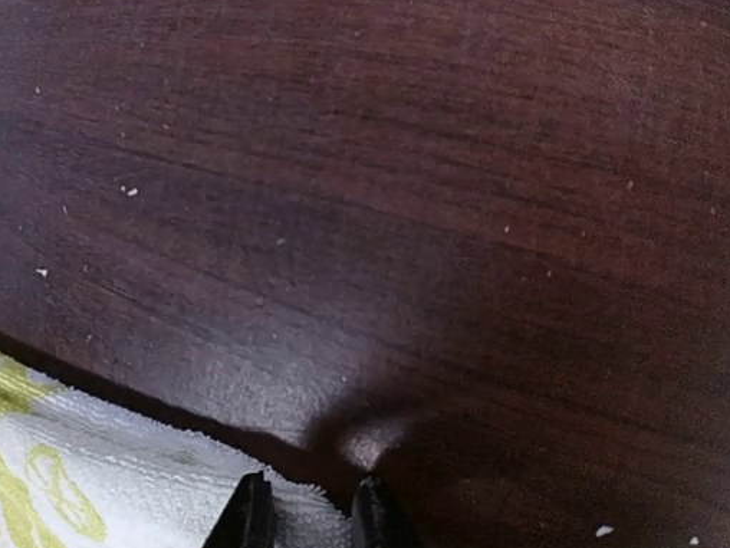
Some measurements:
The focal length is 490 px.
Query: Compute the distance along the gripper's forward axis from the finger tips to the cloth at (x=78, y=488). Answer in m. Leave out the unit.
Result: 0.010
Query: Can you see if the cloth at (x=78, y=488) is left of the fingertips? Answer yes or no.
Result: yes
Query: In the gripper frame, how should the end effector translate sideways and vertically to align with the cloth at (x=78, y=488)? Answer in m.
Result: left: 0.063; down: 0.021
